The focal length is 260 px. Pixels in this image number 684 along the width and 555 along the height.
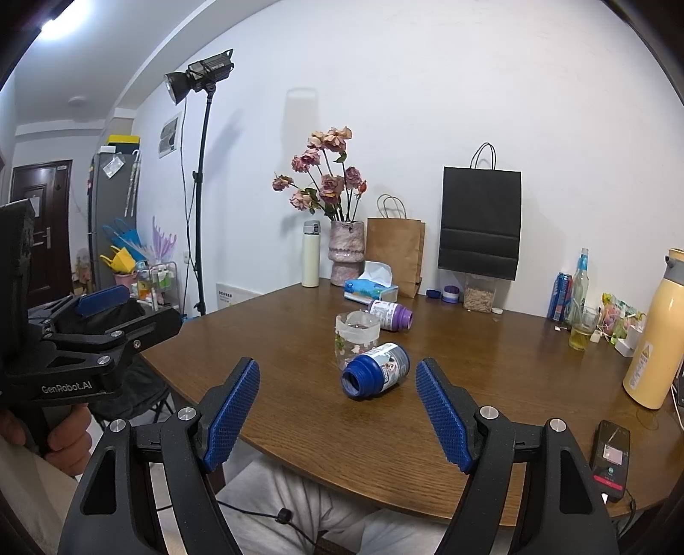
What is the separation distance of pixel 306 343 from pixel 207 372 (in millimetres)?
208

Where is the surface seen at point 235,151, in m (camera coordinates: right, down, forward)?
(-0.568, -0.769, 1.236)

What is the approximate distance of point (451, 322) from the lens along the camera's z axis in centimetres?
65.9

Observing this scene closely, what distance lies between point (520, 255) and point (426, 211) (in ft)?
1.210

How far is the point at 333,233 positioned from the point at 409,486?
0.828m

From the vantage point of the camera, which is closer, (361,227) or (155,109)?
(361,227)

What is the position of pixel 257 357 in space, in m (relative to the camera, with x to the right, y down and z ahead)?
(-0.144, 0.122, 0.449)

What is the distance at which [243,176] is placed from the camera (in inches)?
48.65

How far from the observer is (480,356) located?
1.556 ft

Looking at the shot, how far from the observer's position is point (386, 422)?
0.306 metres

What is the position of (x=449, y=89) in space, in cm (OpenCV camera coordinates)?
(40.9, -73.5, 68.5)

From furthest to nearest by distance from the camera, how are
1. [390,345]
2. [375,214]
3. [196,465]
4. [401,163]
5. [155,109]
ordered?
[155,109] → [375,214] → [401,163] → [390,345] → [196,465]

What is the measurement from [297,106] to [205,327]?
3.458 ft

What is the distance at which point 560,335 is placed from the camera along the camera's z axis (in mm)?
558

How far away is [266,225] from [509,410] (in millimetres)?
1208

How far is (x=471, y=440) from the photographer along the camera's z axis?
0.214 feet

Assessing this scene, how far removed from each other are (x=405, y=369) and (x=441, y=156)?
0.762 meters

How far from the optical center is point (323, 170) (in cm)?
100.5

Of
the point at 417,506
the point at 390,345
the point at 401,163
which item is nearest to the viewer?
the point at 417,506

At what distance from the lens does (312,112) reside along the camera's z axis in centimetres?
97.5

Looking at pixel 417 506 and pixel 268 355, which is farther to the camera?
pixel 268 355

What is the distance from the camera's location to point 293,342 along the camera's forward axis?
521 mm

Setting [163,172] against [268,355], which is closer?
[268,355]
